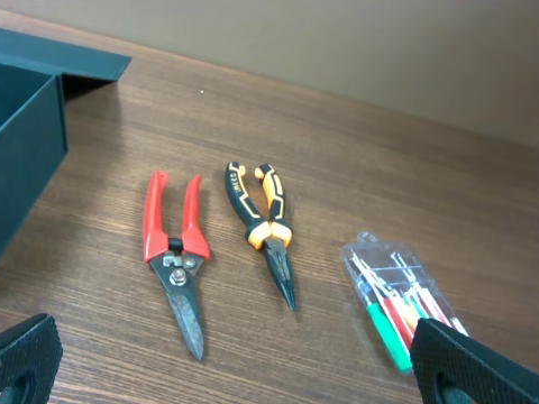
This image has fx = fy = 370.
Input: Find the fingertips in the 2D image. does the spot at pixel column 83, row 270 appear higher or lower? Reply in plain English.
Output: In the 2D image, the spot at pixel column 83, row 270 appears higher than the fingertips.
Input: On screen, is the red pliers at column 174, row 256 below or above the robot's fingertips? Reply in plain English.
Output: In the 2D image, the red pliers at column 174, row 256 is above the robot's fingertips.
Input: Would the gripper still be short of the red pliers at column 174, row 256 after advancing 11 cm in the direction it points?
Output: yes
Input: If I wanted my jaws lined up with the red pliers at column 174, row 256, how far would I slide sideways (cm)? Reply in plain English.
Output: Laterally, the red pliers at column 174, row 256 lies away from the gripper tips by 5 cm to the left.
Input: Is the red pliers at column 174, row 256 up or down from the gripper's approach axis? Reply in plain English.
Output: To aim directly at the red pliers at column 174, row 256, the end effector must shift, in its own frame, down.
